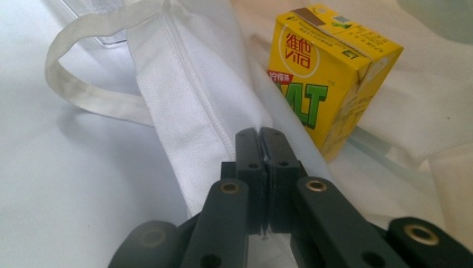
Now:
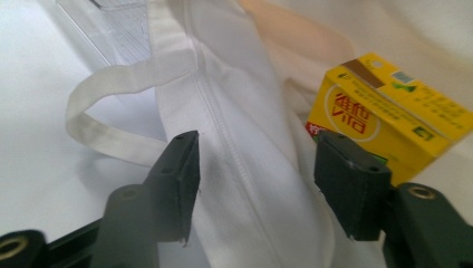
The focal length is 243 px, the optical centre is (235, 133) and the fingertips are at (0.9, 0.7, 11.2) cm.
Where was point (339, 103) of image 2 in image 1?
[289, 44]
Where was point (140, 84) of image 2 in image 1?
[112, 27]
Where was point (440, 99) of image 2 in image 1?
[369, 33]
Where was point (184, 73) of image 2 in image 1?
[152, 14]
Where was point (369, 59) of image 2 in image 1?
[315, 7]
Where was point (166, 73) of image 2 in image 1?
[136, 16]
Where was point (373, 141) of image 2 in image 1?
[316, 73]
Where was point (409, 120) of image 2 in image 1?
[341, 46]
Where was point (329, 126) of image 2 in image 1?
[284, 70]
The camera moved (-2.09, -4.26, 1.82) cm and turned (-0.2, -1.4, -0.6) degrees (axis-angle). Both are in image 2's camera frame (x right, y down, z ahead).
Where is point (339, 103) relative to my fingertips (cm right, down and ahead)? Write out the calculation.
In image 1: (289, 44)
Lens distortion: small
Without the rotation = (289, 44) rotated by (0.2, 1.4, 0.6) degrees = (296, 43)
Shift in y = 43 - 103 = -60 px
Pixels from centre = 43 - 133 = -90 px
Depth = (focal length · move down - pixels from centre · move ahead) / shift = (243 · (-4.26) - (-90) · 1.82) / (-60) = (-1035.18 - (-163.8)) / (-60) = -871.38 / (-60) = 14.5 cm
Right of the camera = (x - centre x) · depth / focal length = (339 - 235) · 14.5 / 243 = 6.2 cm
Down from the camera = (y - centre y) · depth / focal length = (103 - 133) · 14.5 / 243 = -1.8 cm
Offset = (right, down, depth) - fingertips = (6.2, -1.8, 14.5) - (0.9, 0.7, 11.2) = (5.3, -2.5, 3.3) cm
If I closed now, would that point be between the fingertips? no
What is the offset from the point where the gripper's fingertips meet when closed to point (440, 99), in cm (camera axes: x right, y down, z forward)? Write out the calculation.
In image 1: (369, 33)
Lens distortion: small
Without the rotation = (369, 33) rotated by (0.2, 1.4, 0.6) degrees = (378, 32)
Shift in y = 32 - 99 = -67 px
Pixels from centre = 32 - 133 = -101 px
Depth = (focal length · move down - pixels from centre · move ahead) / shift = (243 · (-4.26) - (-101) · 1.82) / (-67) = (-1035.18 - (-183.82)) / (-67) = -851.36 / (-67) = 12.7 cm
Right of the camera = (x - centre x) · depth / focal length = (440 - 235) · 12.7 / 243 = 10.7 cm
Down from the camera = (y - centre y) · depth / focal length = (99 - 133) · 12.7 / 243 = -1.8 cm
Offset = (right, down, depth) - fingertips = (10.7, -1.8, 12.7) - (0.9, 0.7, 11.2) = (9.8, -2.5, 1.5) cm
If I closed now, would that point be between the fingertips? no
